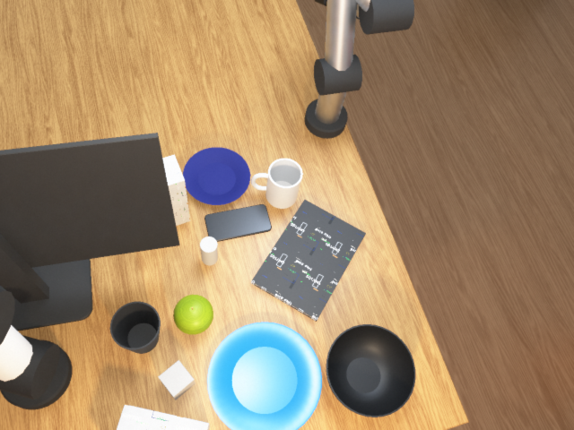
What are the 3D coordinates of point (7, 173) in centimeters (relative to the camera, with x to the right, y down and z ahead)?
(-38.0, -5.7, 73.7)

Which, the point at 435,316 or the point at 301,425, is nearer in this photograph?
the point at 301,425

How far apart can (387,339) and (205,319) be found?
370 mm

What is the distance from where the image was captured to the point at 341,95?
1.247 metres

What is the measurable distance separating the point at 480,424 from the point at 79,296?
4.826 ft

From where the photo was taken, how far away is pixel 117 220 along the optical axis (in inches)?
36.35

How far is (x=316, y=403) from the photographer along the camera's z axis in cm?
106.1

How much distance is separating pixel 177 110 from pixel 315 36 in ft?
4.863

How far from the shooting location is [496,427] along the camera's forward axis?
1.901 meters

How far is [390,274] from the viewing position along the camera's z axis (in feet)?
3.985

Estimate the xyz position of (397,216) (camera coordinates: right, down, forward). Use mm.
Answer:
(458, 6, 2240)

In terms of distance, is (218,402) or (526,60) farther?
(526,60)

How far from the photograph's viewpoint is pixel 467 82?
2.604 m

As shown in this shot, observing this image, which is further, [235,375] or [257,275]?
[257,275]

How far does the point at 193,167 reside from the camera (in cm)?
127.3

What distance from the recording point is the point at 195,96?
1.381 m

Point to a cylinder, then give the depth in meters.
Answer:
[209, 251], 1.115 meters

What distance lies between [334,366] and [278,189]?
39.1 centimetres
